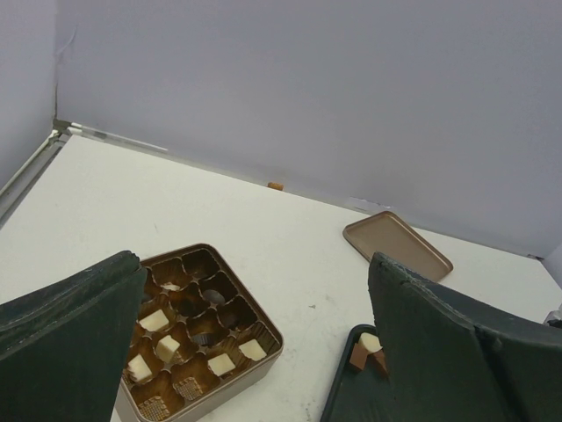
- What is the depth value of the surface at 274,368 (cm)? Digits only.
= 48.0
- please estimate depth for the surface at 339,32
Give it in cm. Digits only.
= 64.1
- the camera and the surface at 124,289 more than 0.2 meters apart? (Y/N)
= N
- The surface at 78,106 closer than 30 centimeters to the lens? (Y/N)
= N
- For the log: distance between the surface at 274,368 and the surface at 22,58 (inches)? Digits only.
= 21.9
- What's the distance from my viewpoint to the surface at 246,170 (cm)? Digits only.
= 79.9
